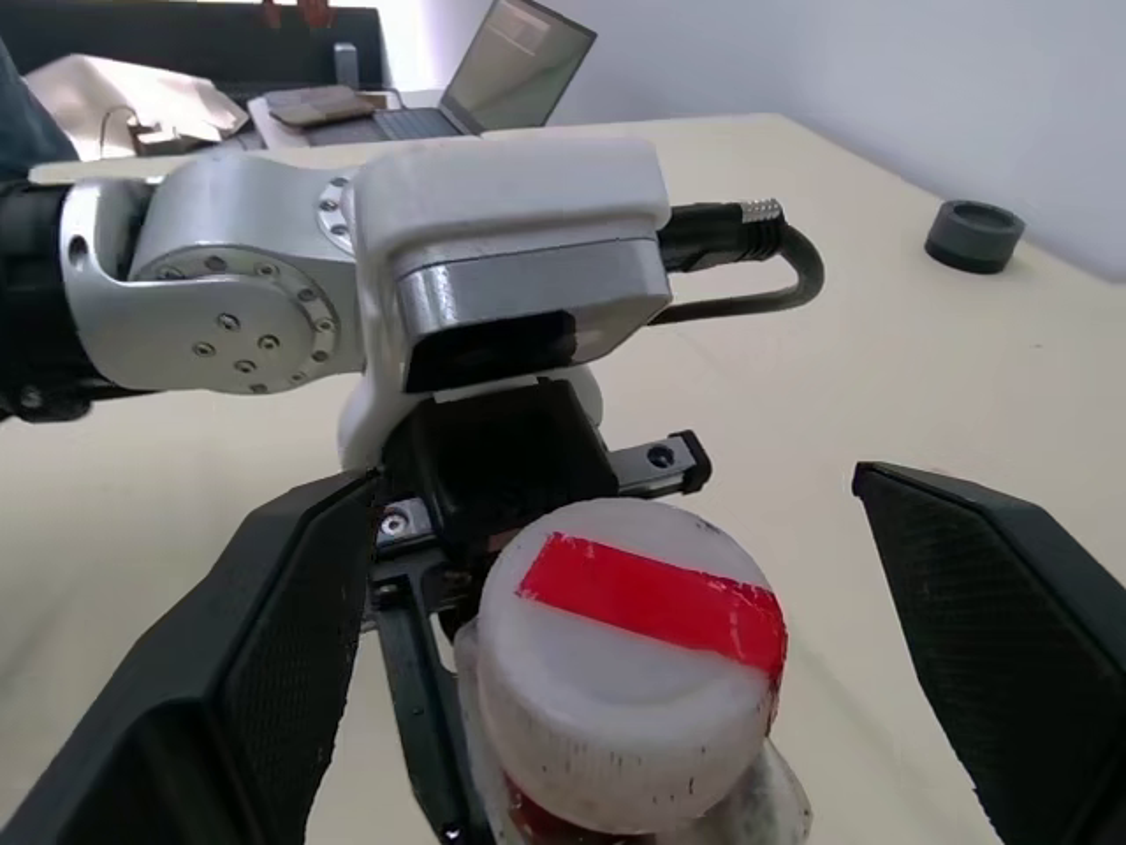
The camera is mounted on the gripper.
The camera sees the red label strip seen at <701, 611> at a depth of 3 inches.
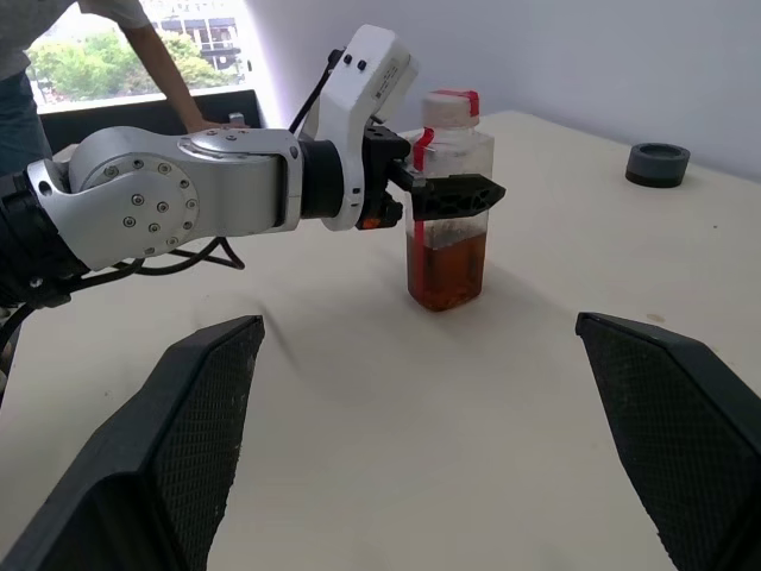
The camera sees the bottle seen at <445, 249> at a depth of 13 inches.
